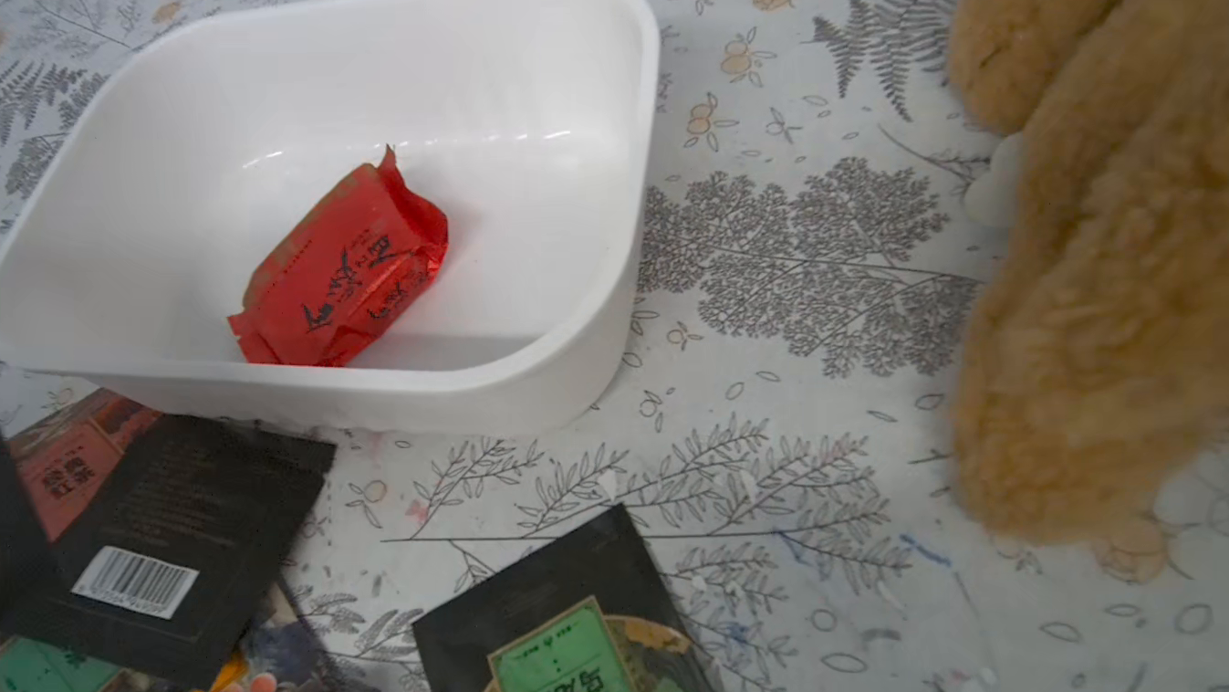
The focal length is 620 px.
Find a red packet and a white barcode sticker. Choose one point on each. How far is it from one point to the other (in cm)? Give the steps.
Red packet: pixel (348, 269), depth ≈ 25.2 cm
White barcode sticker: pixel (135, 581), depth ≈ 20.2 cm
Gap across the image ≈ 11.8 cm
Depth gap = 25.2 - 20.2 = 5.0 cm
Straight-line distance = √(gap across the image² + depth gap²) = √(11.8² + 5.0²) = 12.8 cm
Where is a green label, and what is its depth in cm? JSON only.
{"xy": [44, 680], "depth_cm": 19.1}
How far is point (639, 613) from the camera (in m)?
0.188
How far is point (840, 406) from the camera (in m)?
0.202
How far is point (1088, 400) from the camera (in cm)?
12.4
